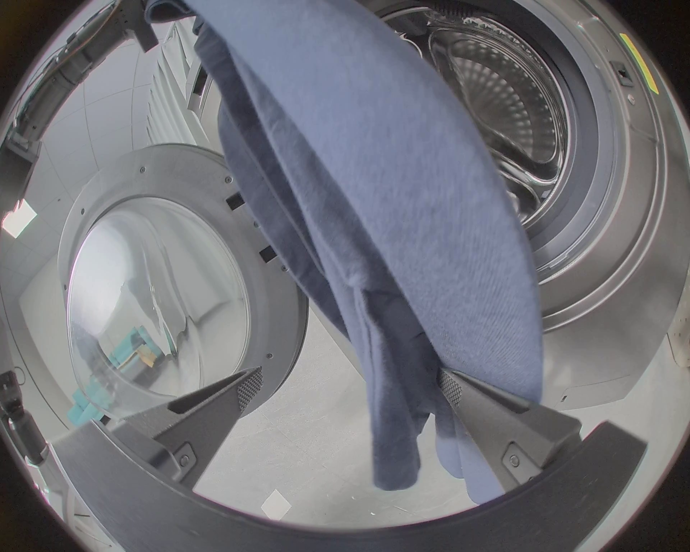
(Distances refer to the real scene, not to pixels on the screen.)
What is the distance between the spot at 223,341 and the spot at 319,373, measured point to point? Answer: Approximately 44.7 centimeters
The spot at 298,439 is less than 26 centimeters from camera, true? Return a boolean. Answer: False
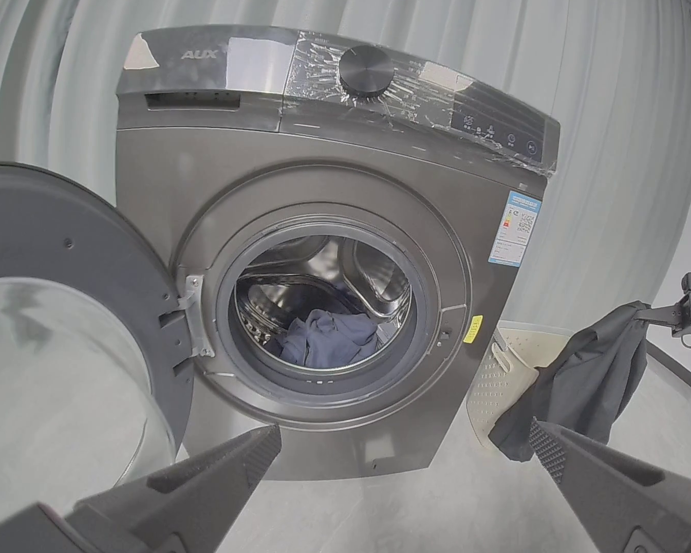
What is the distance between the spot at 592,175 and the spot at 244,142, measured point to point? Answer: Approximately 136.6 centimeters
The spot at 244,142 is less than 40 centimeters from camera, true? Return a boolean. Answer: True
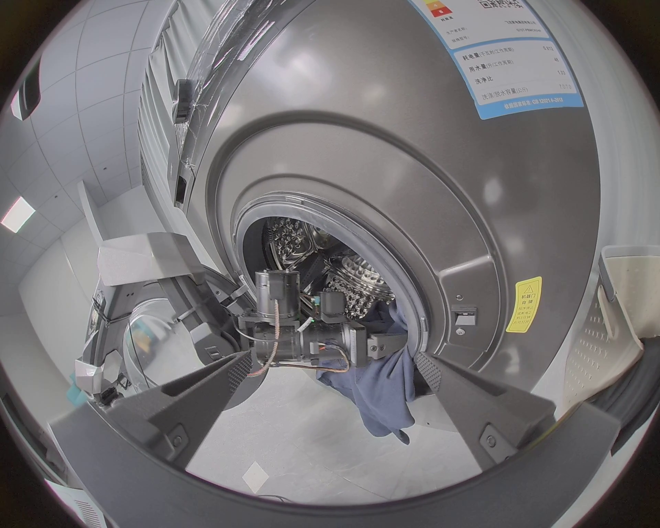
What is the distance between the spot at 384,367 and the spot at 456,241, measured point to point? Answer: Approximately 19.4 centimeters
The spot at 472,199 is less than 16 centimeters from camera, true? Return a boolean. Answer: True
